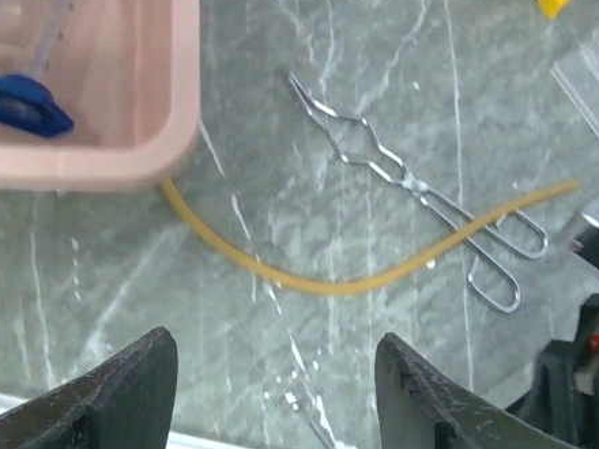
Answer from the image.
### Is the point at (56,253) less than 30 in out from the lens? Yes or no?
Yes.

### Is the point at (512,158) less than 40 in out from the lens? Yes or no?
Yes.

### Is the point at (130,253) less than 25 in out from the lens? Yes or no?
Yes.

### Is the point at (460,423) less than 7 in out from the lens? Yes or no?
Yes.

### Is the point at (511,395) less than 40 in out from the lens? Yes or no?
Yes.

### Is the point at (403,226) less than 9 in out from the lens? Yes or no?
No.

